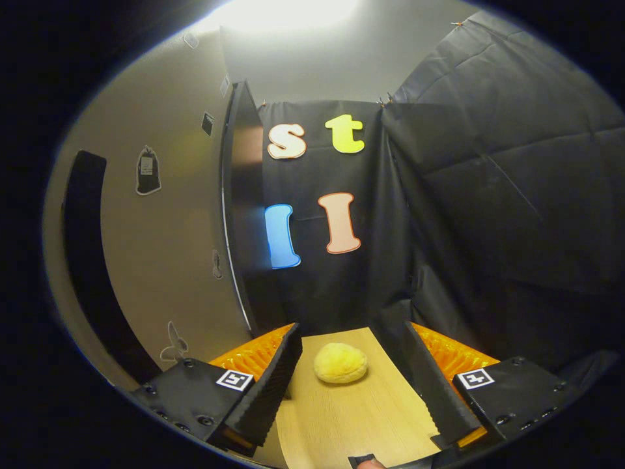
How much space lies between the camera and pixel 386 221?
896mm

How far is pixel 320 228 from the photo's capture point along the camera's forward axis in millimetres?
904

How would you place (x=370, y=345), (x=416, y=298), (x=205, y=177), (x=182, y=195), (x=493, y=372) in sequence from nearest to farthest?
(x=493, y=372) → (x=182, y=195) → (x=205, y=177) → (x=370, y=345) → (x=416, y=298)

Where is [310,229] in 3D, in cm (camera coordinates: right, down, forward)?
(-1.1, -2.4, 90.1)

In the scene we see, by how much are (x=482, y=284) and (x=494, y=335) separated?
215mm

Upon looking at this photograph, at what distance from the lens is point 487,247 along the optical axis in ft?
1.408

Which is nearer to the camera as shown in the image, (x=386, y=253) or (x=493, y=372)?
(x=493, y=372)

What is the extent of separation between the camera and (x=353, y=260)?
0.914 m

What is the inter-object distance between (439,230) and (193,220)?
2.408 feet

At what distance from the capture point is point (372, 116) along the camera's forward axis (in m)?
0.937

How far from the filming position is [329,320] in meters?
0.905

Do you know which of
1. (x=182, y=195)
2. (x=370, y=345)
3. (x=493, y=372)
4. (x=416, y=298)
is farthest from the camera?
(x=416, y=298)

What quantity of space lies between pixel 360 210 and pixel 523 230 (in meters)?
0.684

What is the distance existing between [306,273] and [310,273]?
0.017m

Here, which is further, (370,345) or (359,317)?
(359,317)

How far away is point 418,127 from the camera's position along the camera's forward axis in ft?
2.074

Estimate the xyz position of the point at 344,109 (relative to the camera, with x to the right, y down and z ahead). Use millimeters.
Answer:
(138, -771, 939)

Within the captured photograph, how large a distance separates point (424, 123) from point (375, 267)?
733mm

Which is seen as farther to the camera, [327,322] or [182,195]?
[327,322]

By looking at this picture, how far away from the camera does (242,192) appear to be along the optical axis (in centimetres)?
41.5

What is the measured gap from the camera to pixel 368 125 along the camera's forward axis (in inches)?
36.80

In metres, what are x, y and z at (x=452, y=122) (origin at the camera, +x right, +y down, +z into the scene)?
(0.407, -0.404, 0.449)

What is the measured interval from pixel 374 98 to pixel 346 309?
1332 millimetres
